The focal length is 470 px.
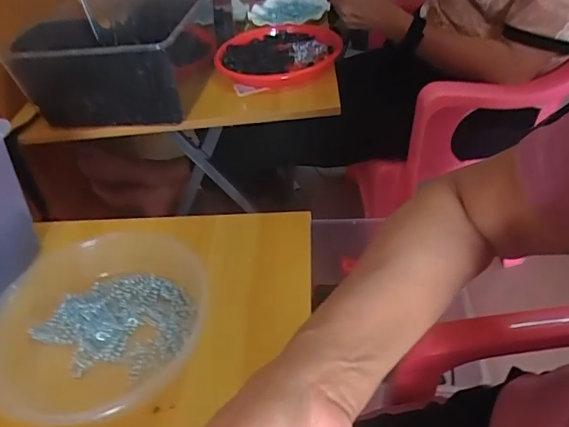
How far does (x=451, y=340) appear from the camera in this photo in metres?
0.43

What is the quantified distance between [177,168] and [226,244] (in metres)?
0.58

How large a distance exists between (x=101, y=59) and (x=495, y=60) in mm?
616

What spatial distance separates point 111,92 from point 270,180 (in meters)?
0.59

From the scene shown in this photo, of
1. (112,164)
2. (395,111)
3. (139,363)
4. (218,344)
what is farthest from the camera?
(112,164)

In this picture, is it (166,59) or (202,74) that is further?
(202,74)

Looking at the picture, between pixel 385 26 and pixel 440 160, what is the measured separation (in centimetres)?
26.0

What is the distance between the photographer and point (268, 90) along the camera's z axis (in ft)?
2.75

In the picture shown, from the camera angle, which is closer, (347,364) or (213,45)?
(347,364)

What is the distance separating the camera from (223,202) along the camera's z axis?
4.254 ft

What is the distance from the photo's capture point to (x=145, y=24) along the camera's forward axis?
1.06 meters

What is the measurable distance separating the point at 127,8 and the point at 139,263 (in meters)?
0.76

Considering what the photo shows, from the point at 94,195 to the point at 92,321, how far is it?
0.79m

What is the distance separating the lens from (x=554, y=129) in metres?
0.30

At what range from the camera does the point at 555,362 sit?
1.489 ft

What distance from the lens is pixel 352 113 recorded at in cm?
79.0

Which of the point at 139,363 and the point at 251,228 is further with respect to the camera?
the point at 251,228

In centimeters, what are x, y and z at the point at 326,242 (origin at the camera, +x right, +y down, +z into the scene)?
(7.0, 4.8, 78.2)

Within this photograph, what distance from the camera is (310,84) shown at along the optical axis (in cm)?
80.7

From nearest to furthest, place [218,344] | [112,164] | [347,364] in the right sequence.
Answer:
[347,364] < [218,344] < [112,164]

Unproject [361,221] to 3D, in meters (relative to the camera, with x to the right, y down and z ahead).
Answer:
(0.127, 0.013, 0.774)

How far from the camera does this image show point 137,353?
402 mm

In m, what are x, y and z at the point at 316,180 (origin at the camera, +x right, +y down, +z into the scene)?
(0.091, -0.094, 1.338)
